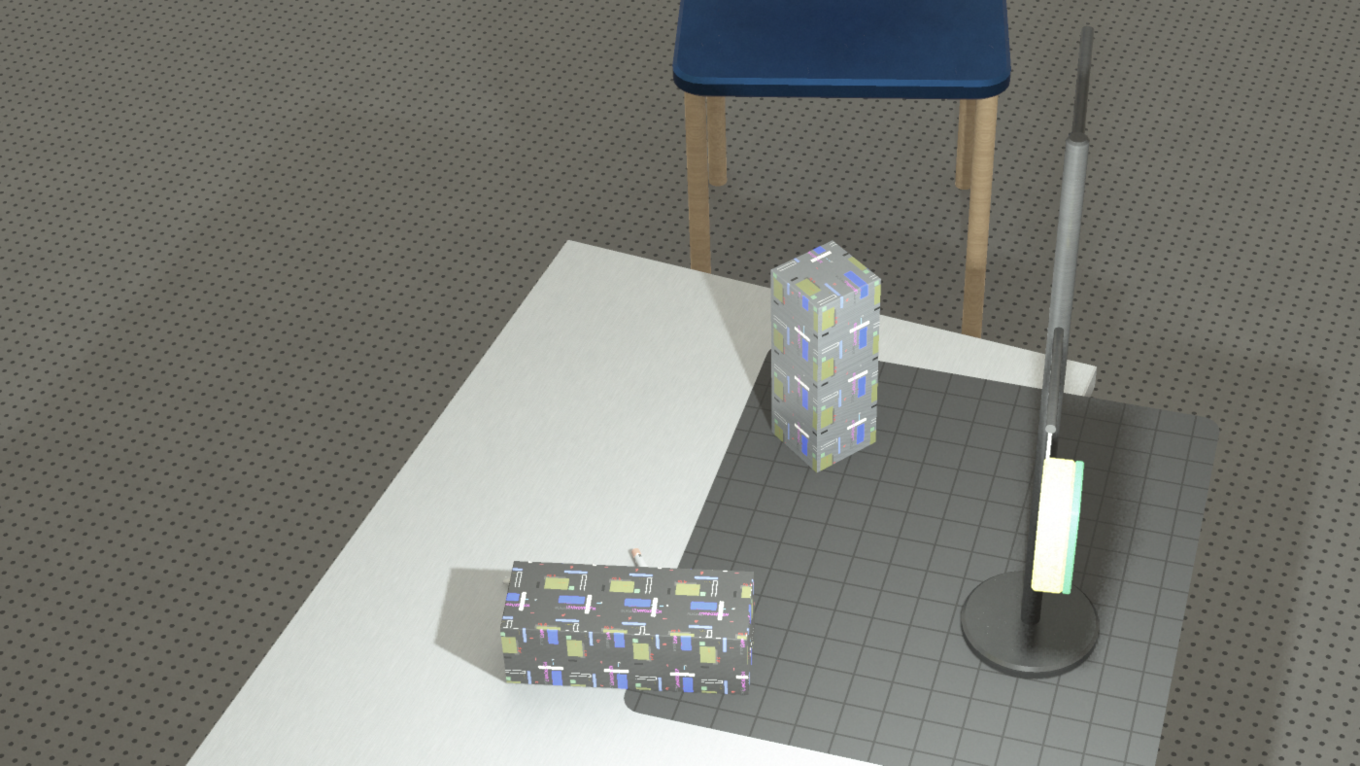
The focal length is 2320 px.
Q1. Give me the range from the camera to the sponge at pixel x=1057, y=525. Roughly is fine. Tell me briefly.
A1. Somewhere near 1.6 m.

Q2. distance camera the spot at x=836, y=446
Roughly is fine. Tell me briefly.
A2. I'd estimate 2.1 m.

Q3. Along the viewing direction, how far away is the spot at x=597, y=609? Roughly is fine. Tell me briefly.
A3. 1.9 m.

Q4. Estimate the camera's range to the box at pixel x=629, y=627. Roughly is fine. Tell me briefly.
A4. Its depth is about 1.9 m.

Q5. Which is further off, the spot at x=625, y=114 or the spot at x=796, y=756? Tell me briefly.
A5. The spot at x=625, y=114 is farther.

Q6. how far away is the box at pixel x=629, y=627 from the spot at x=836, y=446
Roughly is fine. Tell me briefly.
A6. That's roughly 0.3 m.

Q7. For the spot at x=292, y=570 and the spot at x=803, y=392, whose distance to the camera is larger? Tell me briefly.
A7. The more distant is the spot at x=292, y=570.

